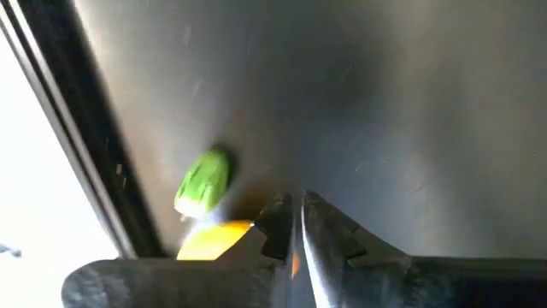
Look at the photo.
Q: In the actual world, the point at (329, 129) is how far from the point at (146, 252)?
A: 18.5 centimeters
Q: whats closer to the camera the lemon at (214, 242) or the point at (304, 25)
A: the point at (304, 25)
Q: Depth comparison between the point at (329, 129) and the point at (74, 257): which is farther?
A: the point at (74, 257)
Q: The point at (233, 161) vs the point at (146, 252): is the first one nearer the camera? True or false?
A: true
